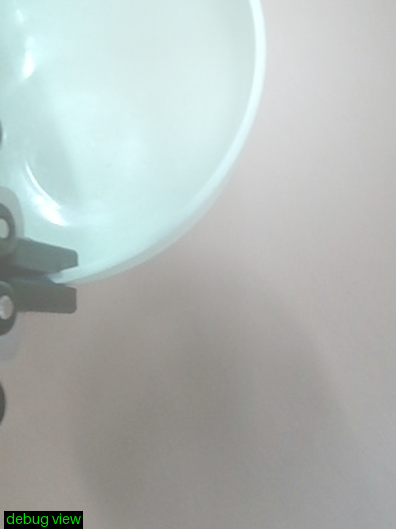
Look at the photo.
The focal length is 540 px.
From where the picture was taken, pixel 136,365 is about 11.3 inches away.
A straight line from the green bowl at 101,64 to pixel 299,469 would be 7.8 inches long.
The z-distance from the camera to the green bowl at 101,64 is 7.9 inches.
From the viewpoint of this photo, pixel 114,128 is 7.9 inches away.
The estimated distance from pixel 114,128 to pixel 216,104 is 1.6 inches.
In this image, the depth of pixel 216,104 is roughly 7.1 inches.
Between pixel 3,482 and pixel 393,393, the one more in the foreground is pixel 393,393.
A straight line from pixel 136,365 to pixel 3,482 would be 3.8 inches long.
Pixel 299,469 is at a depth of 10.0 inches.
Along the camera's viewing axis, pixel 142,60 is 7.7 inches out.
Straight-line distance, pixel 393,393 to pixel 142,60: 7.2 inches.
